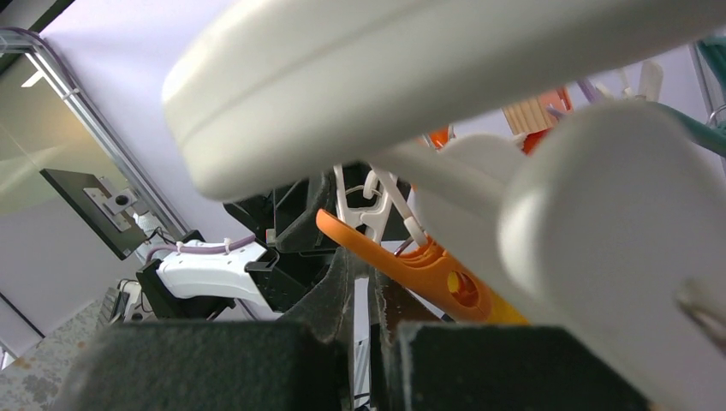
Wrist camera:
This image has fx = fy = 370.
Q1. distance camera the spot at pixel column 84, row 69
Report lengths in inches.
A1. roughly 29.1 inches

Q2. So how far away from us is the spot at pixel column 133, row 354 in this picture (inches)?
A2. roughly 1.3 inches

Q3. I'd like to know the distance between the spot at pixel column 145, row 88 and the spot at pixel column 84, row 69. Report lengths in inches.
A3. roughly 5.4 inches

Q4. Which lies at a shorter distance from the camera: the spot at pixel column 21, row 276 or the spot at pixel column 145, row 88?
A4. the spot at pixel column 145, row 88

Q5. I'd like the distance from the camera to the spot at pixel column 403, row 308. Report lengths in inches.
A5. roughly 3.3 inches

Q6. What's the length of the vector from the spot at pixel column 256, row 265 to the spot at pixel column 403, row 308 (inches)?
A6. roughly 12.2 inches

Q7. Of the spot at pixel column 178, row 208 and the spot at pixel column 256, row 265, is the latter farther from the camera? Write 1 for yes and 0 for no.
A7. 0

